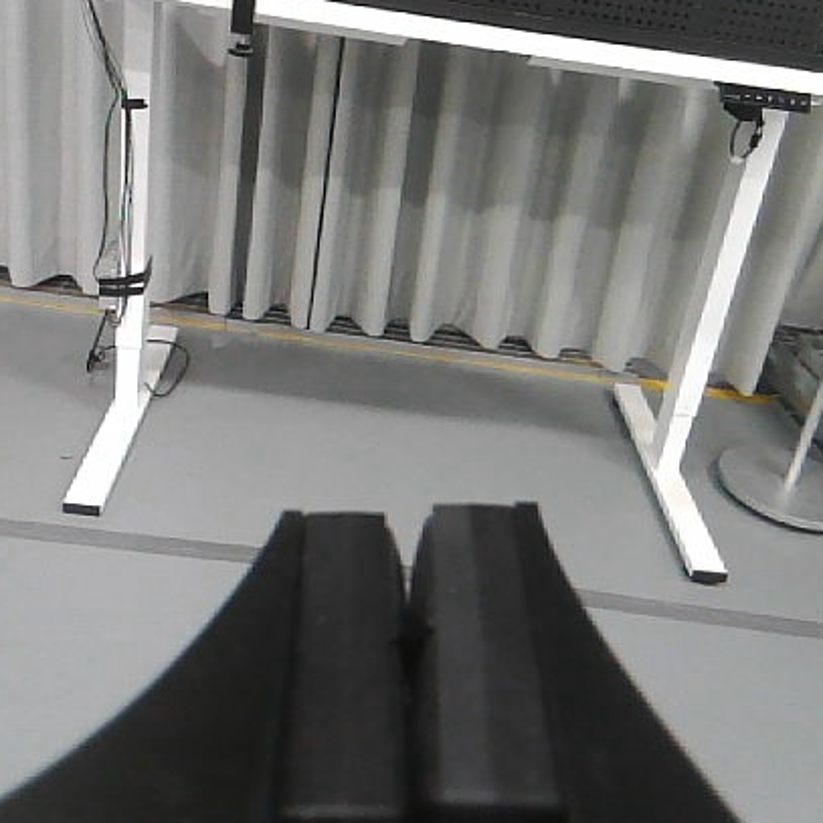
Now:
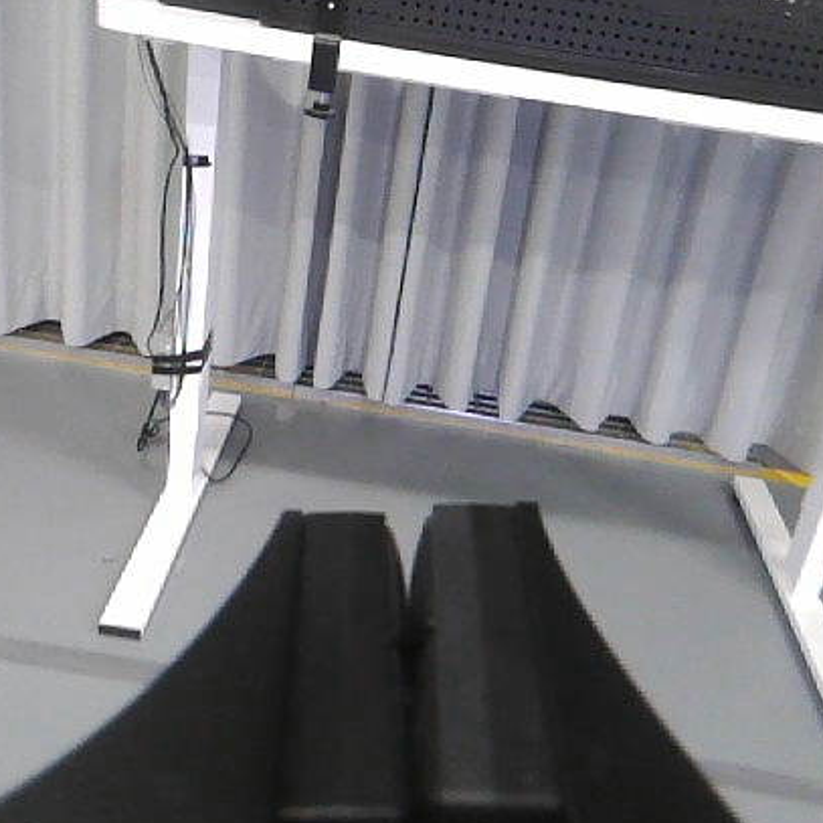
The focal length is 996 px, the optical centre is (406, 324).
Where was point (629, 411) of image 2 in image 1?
[524, 331]
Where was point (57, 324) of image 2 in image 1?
[4, 269]
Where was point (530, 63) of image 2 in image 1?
[416, 9]
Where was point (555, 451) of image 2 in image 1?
[460, 369]
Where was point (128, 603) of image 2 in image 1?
[87, 488]
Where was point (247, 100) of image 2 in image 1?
[175, 58]
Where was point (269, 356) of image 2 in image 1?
[202, 294]
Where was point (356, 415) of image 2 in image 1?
[284, 343]
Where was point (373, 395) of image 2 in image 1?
[298, 325]
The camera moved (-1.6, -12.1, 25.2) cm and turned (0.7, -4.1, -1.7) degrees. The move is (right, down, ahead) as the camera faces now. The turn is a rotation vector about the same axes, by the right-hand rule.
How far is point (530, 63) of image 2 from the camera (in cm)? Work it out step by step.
In image 1: (416, 9)
Lens distortion: small
Without the rotation = (416, 9) rotated by (-0.7, 4.1, 1.7) degrees = (496, 23)
Shift in y = 23 - 63 = -40 px
Pixels from centre = 23 - 324 = -301 px
Depth = (focal length * move down - pixels from centre * move ahead) / shift = (996 * (-12.1) - (-301) * 25.2) / (-40) = (-12051.6 - (-7585.2)) / (-40) = -4466.4 / (-40) = 111.7 cm
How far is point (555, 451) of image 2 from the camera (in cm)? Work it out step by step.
In image 1: (460, 369)
Lens distortion: small
Without the rotation = (460, 369) rotated by (-0.7, 4.1, 1.7) degrees = (530, 384)
Shift in y = 384 - 451 = -67 px
Pixels from centre = 384 - 324 = 60 px
Depth = (focal length * move down - pixels from centre * move ahead) / shift = (996 * (-12.1) - 60 * 25.2) / (-67) = (-12051.6 - 1512) / (-67) = -13563.6 / (-67) = 202.4 cm
